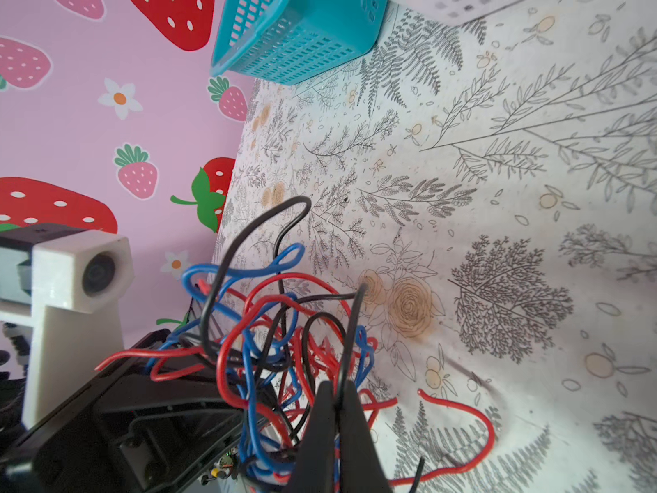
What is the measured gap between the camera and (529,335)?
13.4 centimetres

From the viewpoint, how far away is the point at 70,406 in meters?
0.137

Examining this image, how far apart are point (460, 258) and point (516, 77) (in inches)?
4.13

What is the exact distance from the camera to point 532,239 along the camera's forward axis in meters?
0.138

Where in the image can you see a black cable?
(352, 324)

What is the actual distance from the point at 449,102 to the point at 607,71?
3.27 inches

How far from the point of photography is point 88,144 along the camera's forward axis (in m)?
0.504

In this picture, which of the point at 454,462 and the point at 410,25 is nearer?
the point at 454,462

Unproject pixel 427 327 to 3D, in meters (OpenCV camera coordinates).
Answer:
(0.065, 0.049, 0.178)

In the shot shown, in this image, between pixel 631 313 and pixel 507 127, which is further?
pixel 507 127

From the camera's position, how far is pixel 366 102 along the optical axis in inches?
10.46

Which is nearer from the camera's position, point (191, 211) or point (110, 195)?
point (110, 195)

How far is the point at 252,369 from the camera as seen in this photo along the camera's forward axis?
0.130 m

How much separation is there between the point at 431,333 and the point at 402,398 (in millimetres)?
47

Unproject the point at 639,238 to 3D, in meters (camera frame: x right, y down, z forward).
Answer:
(0.128, -0.003, 0.108)

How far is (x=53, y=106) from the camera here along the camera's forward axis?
18.55 inches

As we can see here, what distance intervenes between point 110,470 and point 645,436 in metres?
0.233

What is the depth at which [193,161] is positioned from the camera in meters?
0.599
